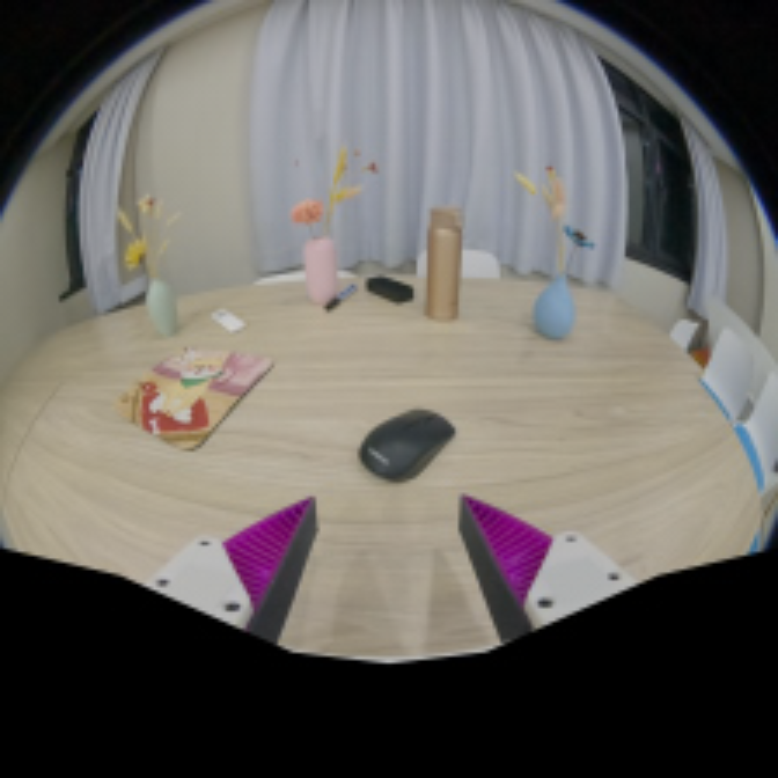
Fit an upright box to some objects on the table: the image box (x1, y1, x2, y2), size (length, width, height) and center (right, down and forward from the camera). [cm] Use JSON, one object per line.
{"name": "black computer mouse", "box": [358, 410, 455, 483], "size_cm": [9.2, 5.3, 3.3], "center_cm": [2.0, 5.7, 29.4]}

